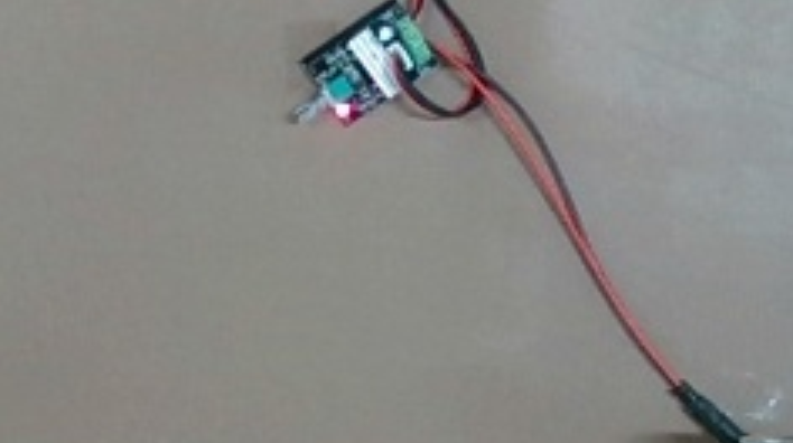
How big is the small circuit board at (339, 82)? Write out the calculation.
True span ≈ 6.3 cm
Endpoints: (296, 112), (419, 30)
Apparent span = √((419 − 296)² + (112 − 30)²) = 148 px
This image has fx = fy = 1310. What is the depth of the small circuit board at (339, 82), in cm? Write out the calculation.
Depth = focal length × true span ÷ apparent span = 1310 × 6.3 ÷ 148 = 55.8 cm
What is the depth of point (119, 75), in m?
0.565
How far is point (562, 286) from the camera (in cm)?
58.2
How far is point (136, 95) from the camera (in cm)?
56.6
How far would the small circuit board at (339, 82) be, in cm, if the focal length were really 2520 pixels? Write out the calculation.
Depth = focal length × true span ÷ apparent span = 2520 × 6.3 ÷ 148 = 107.3 cm
